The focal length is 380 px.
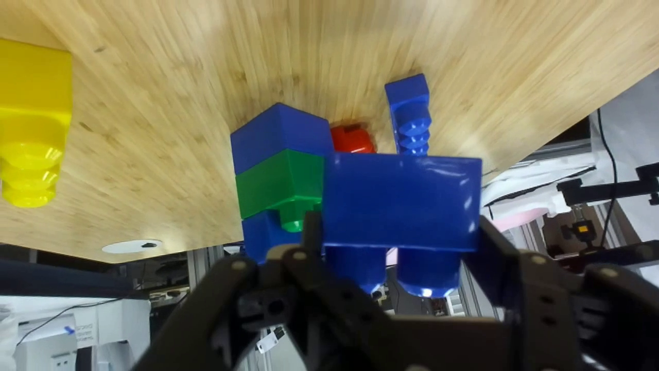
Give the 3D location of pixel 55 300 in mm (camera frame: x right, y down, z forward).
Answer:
(-638, 266, 885)

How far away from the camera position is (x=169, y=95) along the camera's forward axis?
0.253 meters

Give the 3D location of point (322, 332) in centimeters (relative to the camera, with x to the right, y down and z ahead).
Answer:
(-0.2, 3.9, 10.1)

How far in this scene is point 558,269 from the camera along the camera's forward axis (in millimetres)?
120

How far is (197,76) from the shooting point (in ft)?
0.785

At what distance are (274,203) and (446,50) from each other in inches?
6.46

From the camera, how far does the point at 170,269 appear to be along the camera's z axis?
2.951 meters

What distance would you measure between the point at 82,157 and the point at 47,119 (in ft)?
0.462

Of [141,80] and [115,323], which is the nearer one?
[141,80]

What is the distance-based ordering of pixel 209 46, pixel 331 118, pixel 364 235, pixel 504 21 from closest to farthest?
pixel 364 235
pixel 209 46
pixel 504 21
pixel 331 118

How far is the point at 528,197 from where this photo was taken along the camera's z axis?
1265 millimetres

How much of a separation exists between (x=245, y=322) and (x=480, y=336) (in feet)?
0.213

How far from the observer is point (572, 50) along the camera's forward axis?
300 mm

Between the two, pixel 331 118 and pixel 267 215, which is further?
pixel 331 118

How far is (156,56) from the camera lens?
21.4cm

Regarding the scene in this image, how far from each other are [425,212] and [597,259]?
56.7cm

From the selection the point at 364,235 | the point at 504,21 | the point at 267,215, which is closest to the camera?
the point at 364,235

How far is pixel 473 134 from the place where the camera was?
444mm

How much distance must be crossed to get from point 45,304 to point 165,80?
99.0 cm

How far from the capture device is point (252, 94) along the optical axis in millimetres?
271

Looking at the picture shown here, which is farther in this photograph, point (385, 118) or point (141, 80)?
point (385, 118)

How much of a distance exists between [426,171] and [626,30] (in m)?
0.262

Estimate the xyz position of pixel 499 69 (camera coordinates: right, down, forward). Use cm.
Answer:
(13.7, -9.5, 30.5)
